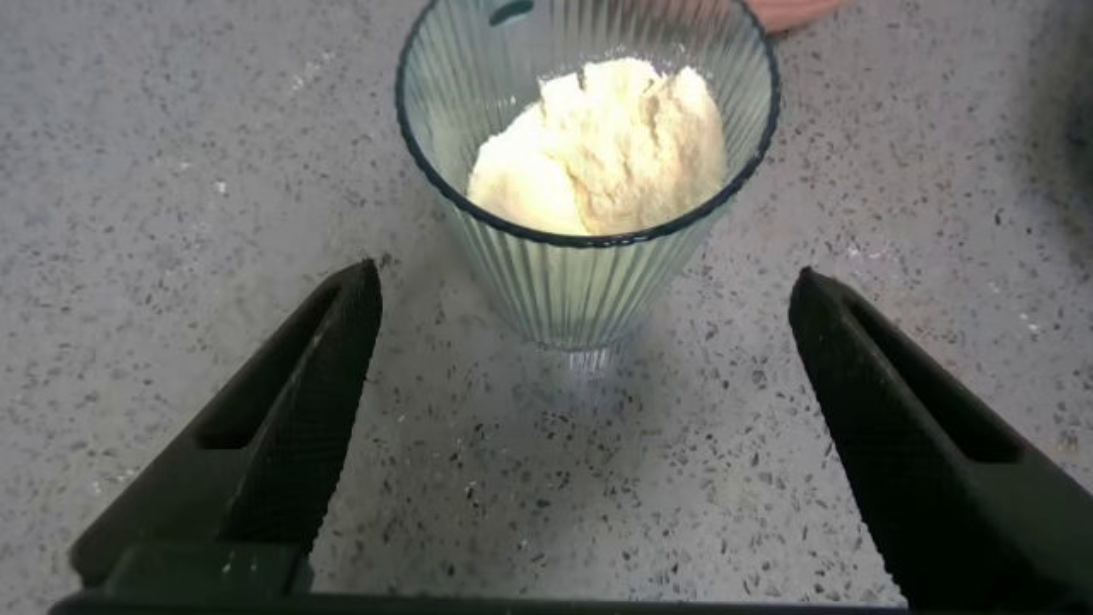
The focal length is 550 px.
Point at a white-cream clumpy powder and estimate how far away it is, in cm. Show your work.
Pixel: (602, 164)
Edge pixels: (474, 166), (721, 131)
Span in pixels = sqrt((721 - 474)^2 + (166 - 131)^2) = 249 px
Actual span ≈ 6.9 cm
Depth = focal length * actual span / span in pixels = 550 * 6.9 / 249 = 15.2 cm
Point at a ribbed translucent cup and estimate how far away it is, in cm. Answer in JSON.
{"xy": [574, 284], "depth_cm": 12.7}
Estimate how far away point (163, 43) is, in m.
0.268
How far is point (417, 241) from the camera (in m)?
0.227
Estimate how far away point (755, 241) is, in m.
0.222
